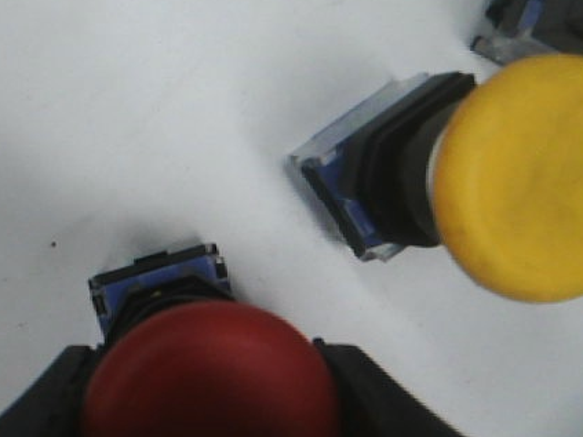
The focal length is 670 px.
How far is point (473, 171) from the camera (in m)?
0.10
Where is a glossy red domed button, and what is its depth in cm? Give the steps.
Pixel: (212, 425)
Endpoints: (82, 432), (338, 432)
Apparent size = 338 − 82 = 256 px
True size ≈ 3.8 cm
Depth = focal length × true size ÷ apparent size = 670 × 3.8 ÷ 256 = 9.9 cm
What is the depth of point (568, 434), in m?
0.20
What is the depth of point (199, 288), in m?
0.15
